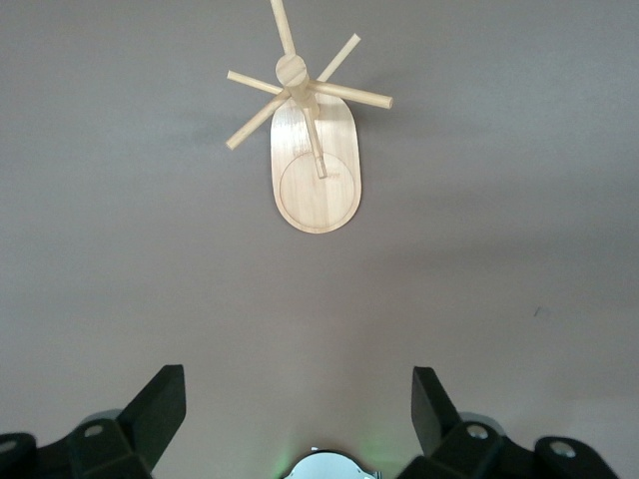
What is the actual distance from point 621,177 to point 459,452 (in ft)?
2.239

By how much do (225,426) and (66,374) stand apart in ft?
0.999

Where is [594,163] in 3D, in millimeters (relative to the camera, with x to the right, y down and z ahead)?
(423, -126, 597)

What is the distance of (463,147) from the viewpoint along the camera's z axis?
0.598 m

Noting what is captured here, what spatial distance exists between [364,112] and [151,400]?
54.4 cm

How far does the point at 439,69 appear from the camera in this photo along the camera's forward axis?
1.884ft

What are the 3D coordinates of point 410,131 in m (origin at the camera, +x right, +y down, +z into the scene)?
(0.136, -0.173, 0.594)

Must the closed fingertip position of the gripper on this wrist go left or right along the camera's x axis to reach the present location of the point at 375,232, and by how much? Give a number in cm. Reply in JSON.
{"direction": "right", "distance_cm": 9.7}

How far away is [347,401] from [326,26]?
2.036 feet

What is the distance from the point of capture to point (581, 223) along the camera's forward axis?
617mm

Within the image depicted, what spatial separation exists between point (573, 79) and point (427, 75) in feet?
0.712

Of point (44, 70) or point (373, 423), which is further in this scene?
point (373, 423)

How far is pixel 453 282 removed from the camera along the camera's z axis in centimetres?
64.4

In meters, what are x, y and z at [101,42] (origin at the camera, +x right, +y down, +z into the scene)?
(-0.333, -0.303, 0.577)

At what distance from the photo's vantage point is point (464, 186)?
2.002 feet

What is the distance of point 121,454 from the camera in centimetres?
9.2

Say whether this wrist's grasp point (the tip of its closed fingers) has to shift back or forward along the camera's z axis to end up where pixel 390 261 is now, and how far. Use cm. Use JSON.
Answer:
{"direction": "forward", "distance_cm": 47.5}

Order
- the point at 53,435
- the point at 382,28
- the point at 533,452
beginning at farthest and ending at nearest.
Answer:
the point at 53,435
the point at 382,28
the point at 533,452

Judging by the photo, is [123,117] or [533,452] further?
[123,117]

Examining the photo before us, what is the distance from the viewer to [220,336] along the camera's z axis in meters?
0.676

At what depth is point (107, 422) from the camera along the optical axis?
109 millimetres

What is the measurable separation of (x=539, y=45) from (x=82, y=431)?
27.18 inches

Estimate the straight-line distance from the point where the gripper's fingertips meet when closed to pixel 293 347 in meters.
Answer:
0.528

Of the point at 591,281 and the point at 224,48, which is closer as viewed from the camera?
the point at 224,48

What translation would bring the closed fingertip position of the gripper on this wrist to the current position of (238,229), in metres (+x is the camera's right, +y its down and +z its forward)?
(-0.128, -0.086, 0.470)

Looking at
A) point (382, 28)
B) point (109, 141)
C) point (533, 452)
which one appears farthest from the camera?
point (109, 141)

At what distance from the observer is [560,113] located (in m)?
0.583
